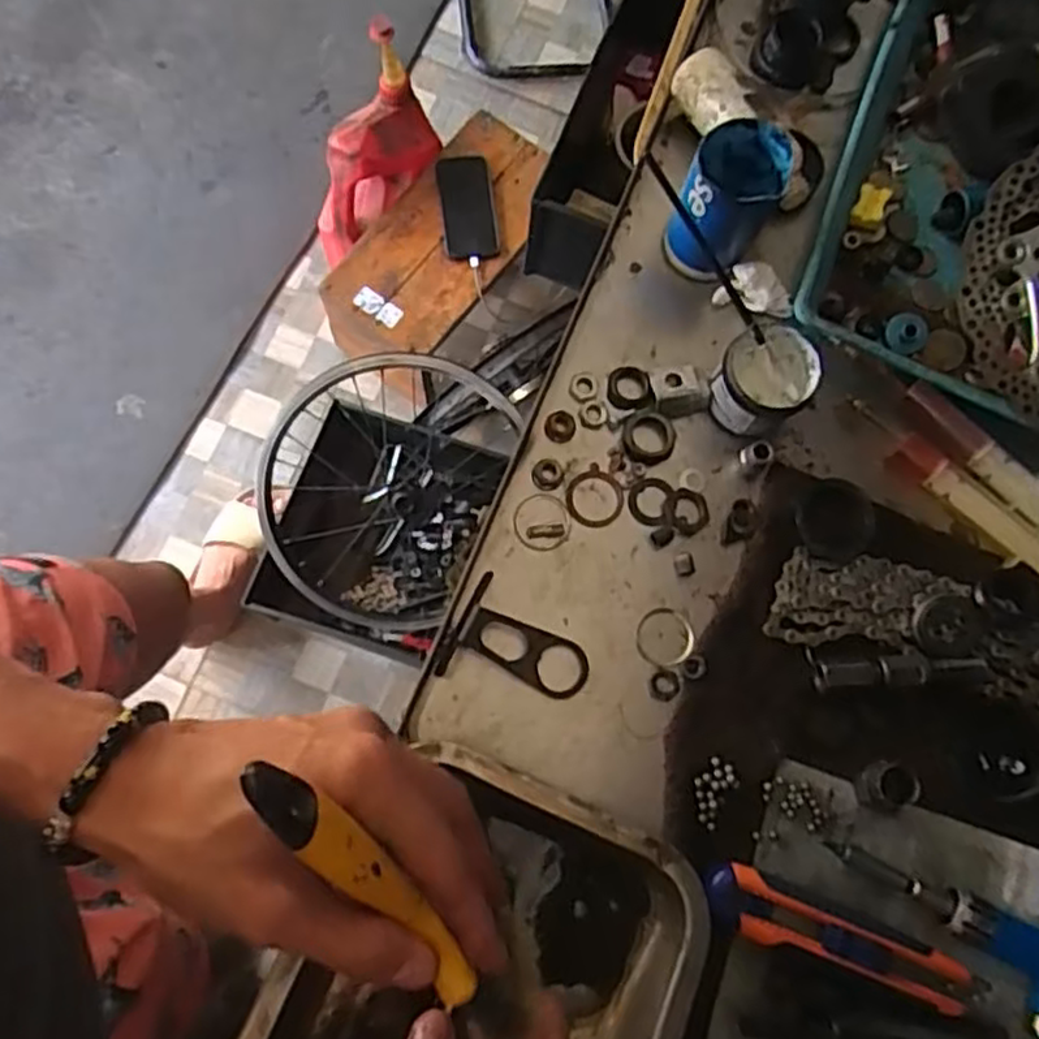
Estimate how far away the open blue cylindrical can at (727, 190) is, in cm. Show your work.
Edge pixels: (760, 120), (695, 280)
Physical size across the line of sight ≈ 10.4 cm
Size in the image = √((760 - 695)² + (280 - 120)²) = 173 px
Focal length ≈ 850 px
Distance = focal length × physical size / size in the image = 850 × 10.4 / 173 = 51.1 cm
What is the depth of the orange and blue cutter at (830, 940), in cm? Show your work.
Edge pixels: (704, 881), (977, 999)
Physical size across the line of sight ≈ 15.6 cm
Size in the image = √((977 - 704)² + (999 - 881)²) = 297 px
Distance = focal length × physical size / size in the image = 850 × 15.6 / 297 = 44.6 cm
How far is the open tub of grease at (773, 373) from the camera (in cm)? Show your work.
Edge pixels: (766, 324), (766, 433)
Physical size across the line of sight ≈ 6.5 cm
Size in the image = 433 - 324 = 109 px
Distance = focal length × physical size / size in the image = 850 × 6.5 / 109 = 50.7 cm
